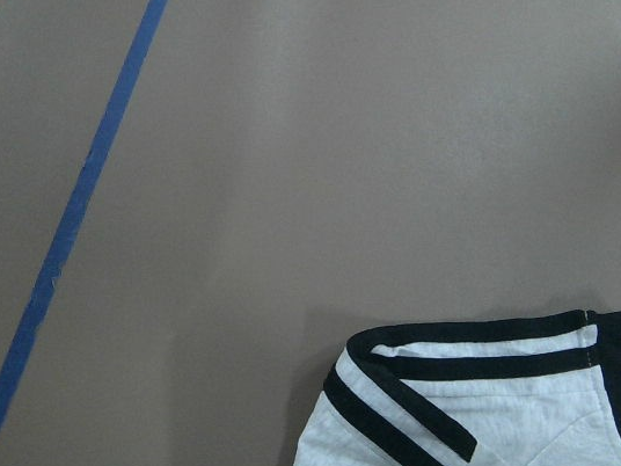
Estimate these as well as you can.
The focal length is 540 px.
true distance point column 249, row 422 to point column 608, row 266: 9 inches
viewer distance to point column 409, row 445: 10 inches
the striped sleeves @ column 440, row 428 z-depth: 11 inches
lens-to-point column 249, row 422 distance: 10 inches
